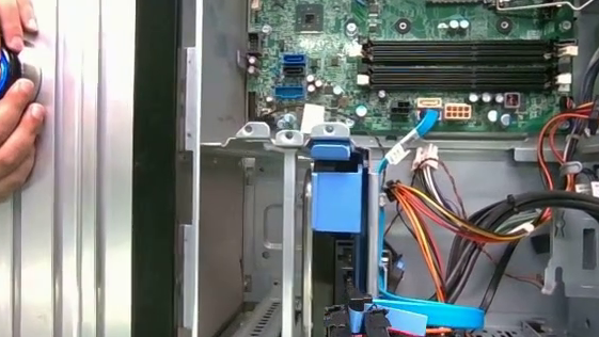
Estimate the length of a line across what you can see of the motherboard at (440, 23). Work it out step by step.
Actual size ~ 24.4 cm
Edge pixels: (249, 23), (573, 23)
Apparent size = 573 - 249 = 324 px
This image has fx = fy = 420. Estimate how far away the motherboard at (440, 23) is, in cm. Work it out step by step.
Distance = focal length * actual size / apparent size = 420 * 24.4 / 324 = 31.6 cm
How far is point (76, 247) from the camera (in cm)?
36.6
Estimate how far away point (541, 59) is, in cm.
30.6
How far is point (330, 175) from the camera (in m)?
0.186
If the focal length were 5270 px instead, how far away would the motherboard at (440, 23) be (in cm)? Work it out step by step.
Distance = focal length * actual size / apparent size = 5270 * 24.4 / 324 = 396.9 cm
